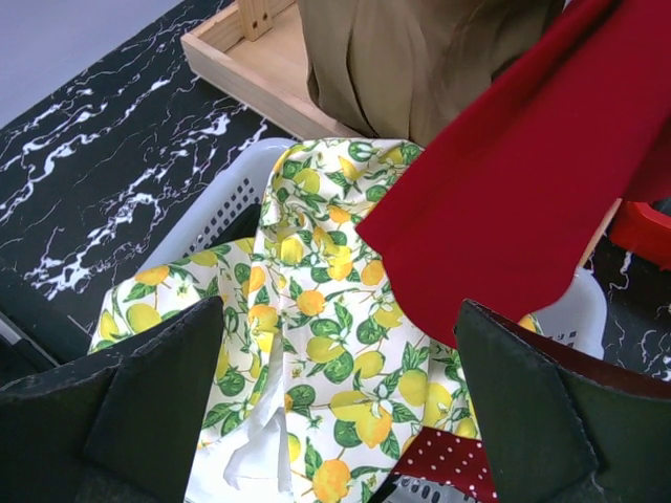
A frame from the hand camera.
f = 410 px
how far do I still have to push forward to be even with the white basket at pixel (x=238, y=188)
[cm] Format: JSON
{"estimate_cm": 22.0}
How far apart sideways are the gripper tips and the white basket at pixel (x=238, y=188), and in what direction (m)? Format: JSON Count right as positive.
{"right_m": -0.093}
